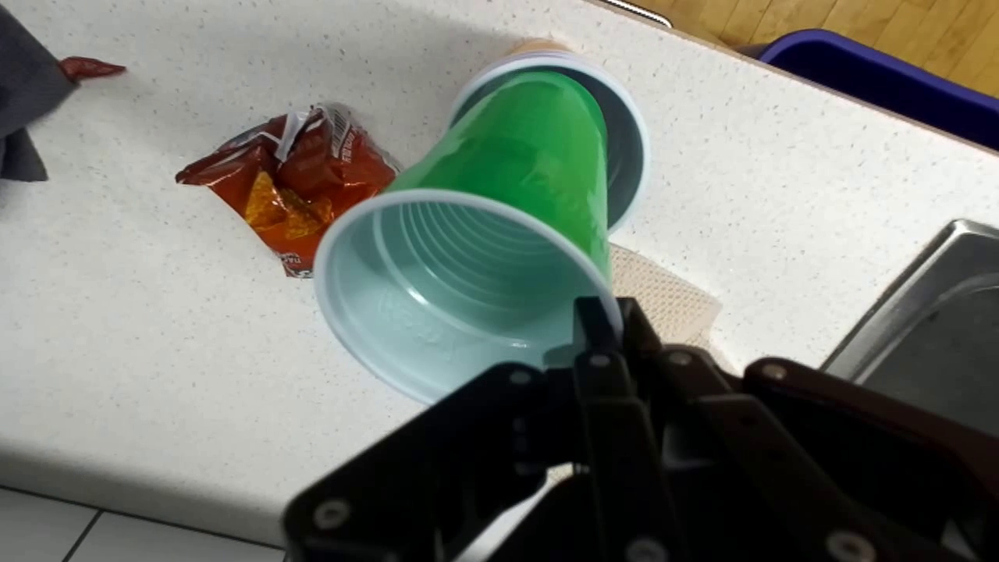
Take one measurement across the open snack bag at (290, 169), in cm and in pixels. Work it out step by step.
Actual size: about 8.7 cm
Edge pixels: (246, 223), (340, 111)
Apparent size = sqrt((340 - 246)^2 + (223 - 111)^2) = 146 px
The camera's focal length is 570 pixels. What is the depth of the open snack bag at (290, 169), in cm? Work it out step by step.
Depth = focal length * actual size / apparent size = 570 * 8.7 / 146 = 34.0 cm
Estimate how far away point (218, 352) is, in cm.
50.1
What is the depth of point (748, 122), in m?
0.36
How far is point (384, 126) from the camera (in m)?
0.38
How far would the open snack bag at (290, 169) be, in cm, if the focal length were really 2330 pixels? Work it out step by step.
Depth = focal length * actual size / apparent size = 2330 * 8.7 / 146 = 138.8 cm
